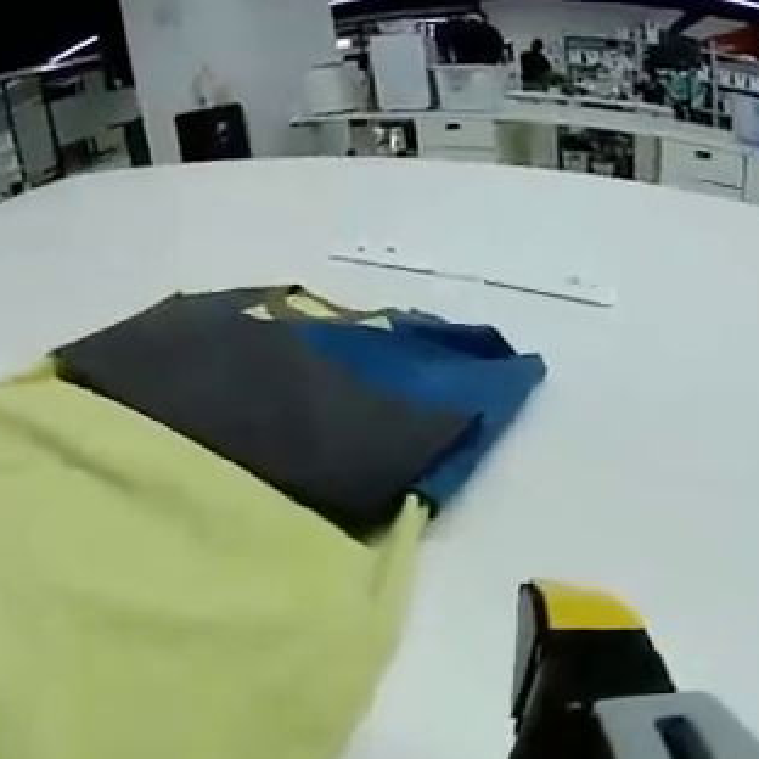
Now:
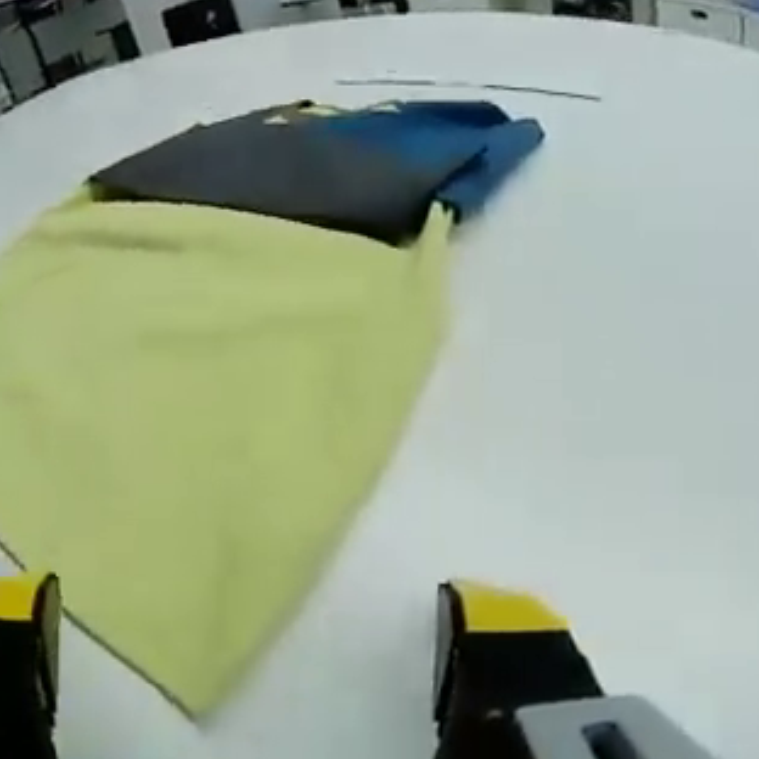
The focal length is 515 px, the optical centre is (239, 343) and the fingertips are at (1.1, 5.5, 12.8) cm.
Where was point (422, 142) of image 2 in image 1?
[411, 389]
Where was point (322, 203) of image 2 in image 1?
[294, 466]
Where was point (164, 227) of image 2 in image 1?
[123, 446]
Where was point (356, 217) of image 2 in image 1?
[326, 496]
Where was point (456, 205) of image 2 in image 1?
[433, 499]
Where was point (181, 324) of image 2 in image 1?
[119, 599]
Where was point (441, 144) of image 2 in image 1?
[432, 396]
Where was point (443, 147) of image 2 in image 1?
[434, 402]
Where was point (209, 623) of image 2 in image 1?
out of view
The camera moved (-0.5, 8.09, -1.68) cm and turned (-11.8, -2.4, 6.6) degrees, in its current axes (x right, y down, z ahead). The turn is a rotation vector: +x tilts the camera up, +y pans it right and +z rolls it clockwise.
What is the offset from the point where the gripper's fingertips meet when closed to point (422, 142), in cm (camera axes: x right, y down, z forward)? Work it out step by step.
In image 1: (411, 389)
Lens distortion: too large to triangulate
Estimated depth ≈ 29.2 cm
Right of the camera ≈ 11.5 cm
Down from the camera ≈ -12.7 cm
Offset = (right, down, depth) - fingertips = (11.5, -12.7, 29.2) - (1.1, 5.5, 12.8) = (10.4, -18.2, 16.4) cm
Between the fingers? no
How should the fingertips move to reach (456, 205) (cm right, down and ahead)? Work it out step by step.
In image 1: (433, 499)
Lens distortion: too large to triangulate
Estimated depth ≈ 23.2 cm
Right of the camera ≈ 10.7 cm
Down from the camera ≈ -6.8 cm
Offset = (right, down, depth) - fingertips = (10.7, -6.8, 23.2) - (1.1, 5.5, 12.8) = (9.6, -12.3, 10.4) cm
Between the fingers? no
